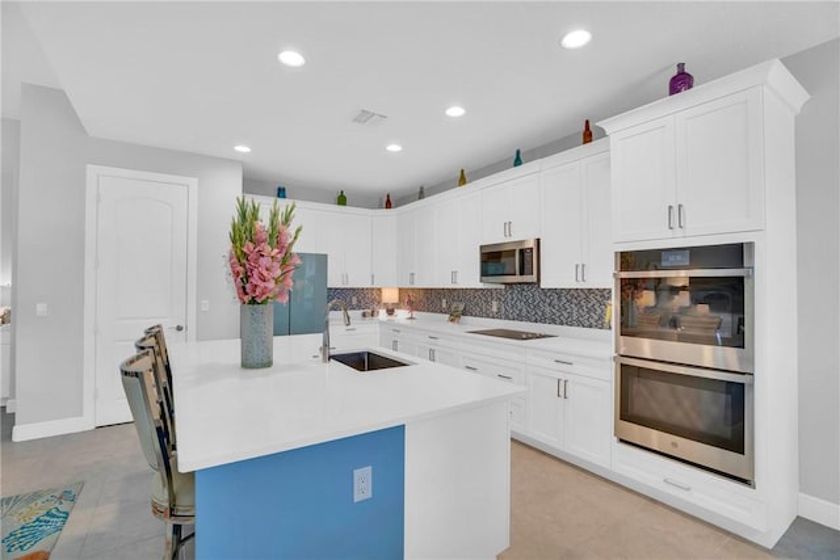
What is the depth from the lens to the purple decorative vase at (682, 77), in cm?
241.8
